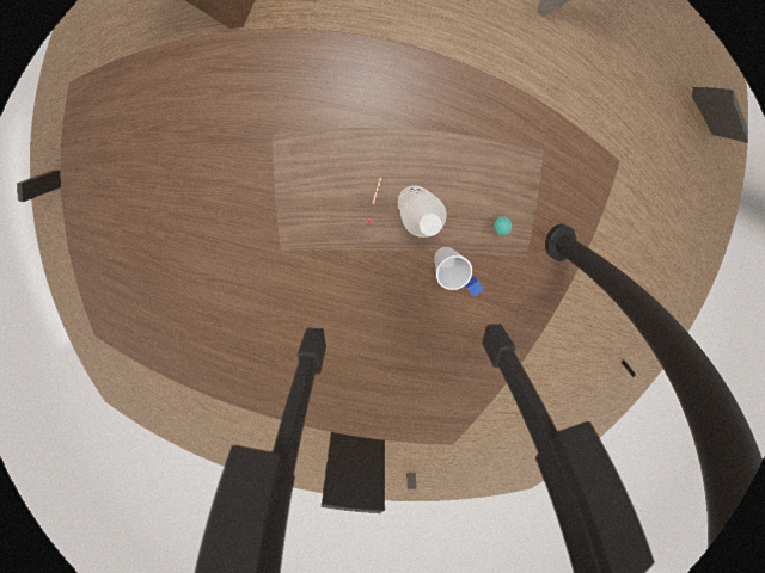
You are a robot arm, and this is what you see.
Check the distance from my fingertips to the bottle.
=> about 27.4 centimeters
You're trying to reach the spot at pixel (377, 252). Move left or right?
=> left
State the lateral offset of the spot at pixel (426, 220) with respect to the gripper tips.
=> 5.1 centimeters to the right
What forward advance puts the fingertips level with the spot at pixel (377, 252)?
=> about 42.4 centimeters
